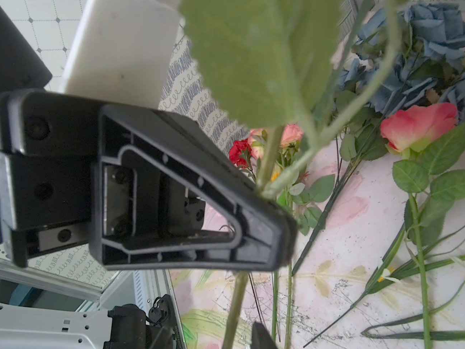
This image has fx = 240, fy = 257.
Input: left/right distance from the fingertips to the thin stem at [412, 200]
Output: Right by 25.2 centimeters.
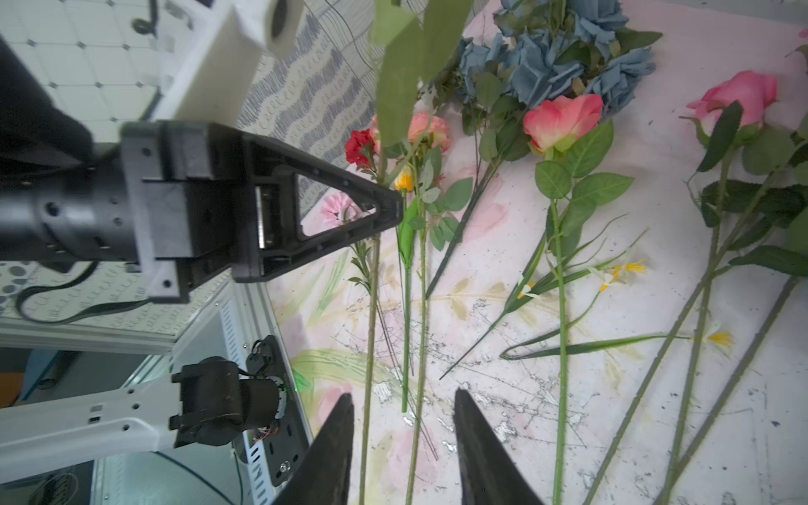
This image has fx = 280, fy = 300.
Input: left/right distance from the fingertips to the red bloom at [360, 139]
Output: Left by 7.1 centimeters.
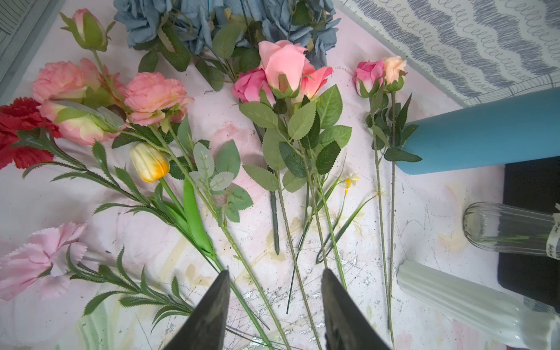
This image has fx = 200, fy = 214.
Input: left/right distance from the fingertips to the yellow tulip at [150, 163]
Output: Left by 14.0 centimeters.
